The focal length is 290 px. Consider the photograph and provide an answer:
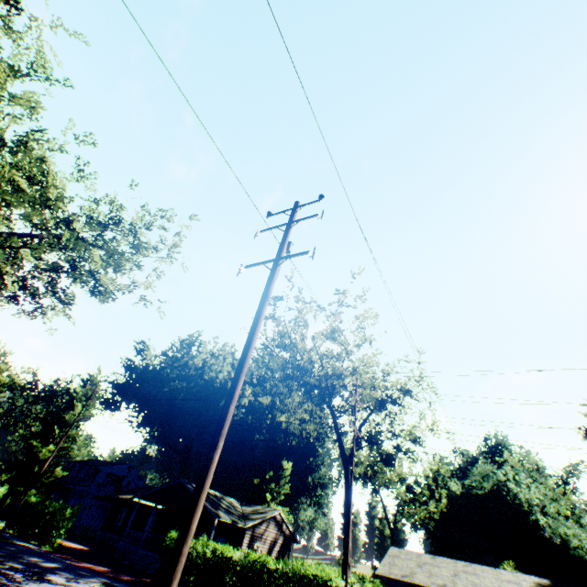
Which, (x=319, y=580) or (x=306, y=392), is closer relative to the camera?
(x=319, y=580)

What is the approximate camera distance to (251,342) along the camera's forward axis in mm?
6266

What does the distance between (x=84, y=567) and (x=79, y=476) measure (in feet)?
143

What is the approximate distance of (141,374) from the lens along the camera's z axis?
2370 inches

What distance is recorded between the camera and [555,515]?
44000 mm

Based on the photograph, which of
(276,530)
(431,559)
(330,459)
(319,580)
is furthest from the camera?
(330,459)

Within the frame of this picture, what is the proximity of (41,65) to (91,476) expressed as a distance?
62.3 metres

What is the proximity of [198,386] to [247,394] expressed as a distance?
37.3 ft

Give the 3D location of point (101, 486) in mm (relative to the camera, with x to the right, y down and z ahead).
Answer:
(-33798, 33960, 51625)

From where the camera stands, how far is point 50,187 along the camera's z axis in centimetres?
1563

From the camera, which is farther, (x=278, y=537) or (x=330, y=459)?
(x=330, y=459)

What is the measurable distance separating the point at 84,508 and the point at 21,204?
5787cm

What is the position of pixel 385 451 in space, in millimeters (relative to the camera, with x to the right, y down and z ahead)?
(9687, 16627, 30844)

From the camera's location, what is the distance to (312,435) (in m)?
54.9

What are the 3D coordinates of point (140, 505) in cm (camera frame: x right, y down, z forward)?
(-1810, 2516, 3478)

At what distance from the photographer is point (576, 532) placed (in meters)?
35.8

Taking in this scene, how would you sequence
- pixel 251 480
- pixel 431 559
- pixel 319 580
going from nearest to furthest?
pixel 319 580, pixel 431 559, pixel 251 480

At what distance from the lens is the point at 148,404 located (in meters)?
54.6

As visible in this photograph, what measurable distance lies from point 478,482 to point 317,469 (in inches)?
1122

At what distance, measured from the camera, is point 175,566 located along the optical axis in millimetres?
3941

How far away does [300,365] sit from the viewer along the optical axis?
32.8 metres

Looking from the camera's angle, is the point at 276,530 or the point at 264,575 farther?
the point at 276,530

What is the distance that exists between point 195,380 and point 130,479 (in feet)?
71.5
